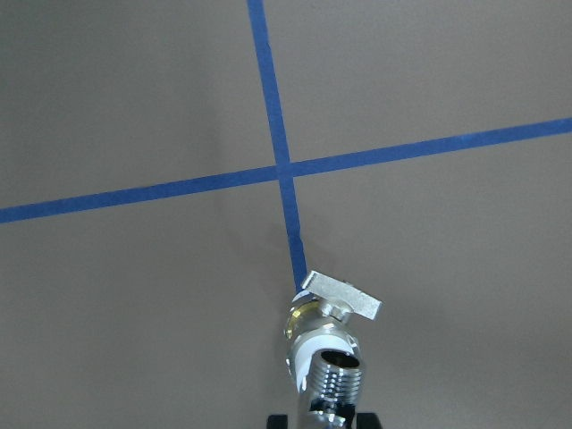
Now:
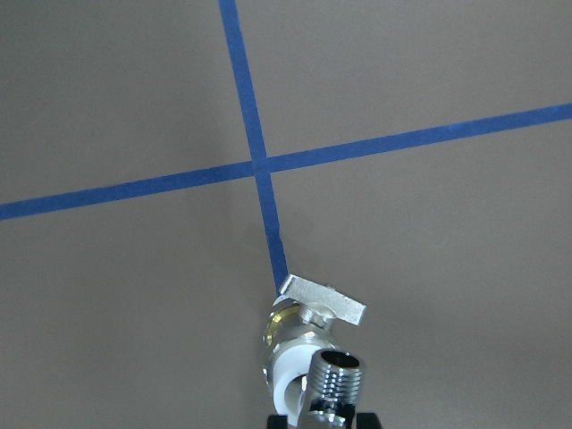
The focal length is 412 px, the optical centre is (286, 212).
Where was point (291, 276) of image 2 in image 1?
[313, 272]
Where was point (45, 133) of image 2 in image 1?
[86, 137]
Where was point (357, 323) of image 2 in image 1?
[372, 317]
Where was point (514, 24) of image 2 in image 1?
[523, 42]
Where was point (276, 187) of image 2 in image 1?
[298, 190]
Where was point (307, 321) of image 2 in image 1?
[326, 314]
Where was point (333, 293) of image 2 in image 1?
[351, 289]
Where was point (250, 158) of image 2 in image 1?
[275, 163]
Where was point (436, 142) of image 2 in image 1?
[449, 151]
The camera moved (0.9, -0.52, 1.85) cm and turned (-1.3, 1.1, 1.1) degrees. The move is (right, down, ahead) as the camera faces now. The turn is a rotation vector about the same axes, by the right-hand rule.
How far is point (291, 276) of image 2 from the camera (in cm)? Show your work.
In image 1: (313, 272)
Lens distortion: small
Without the rotation = (313, 272) rotated by (1.3, -1.1, -1.1) degrees = (306, 262)
Parallax in x = 306 - 291 = 15 px
Pixels from centre = 306 - 286 = 20 px
Depth = (focal length × move right - pixels from centre × move ahead) / parallax = (412 × 0.9 - 20 × 1.85) / 15 = (370.8 - 37) / 15 = 333.8 / 15 = 22.3 cm
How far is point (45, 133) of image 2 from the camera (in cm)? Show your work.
In image 1: (86, 137)
Lens distortion: small
Without the rotation = (86, 137) rotated by (1.3, -1.1, -1.1) degrees = (74, 131)
Parallax in x = 74 - 45 = 29 px
Pixels from centre = 74 - 286 = -212 px
Depth = (focal length × move right - pixels from centre × move ahead) / parallax = (412 × 0.9 - (-212) × 1.85) / 29 = (370.8 - (-392.2)) / 29 = 763 / 29 = 26.3 cm
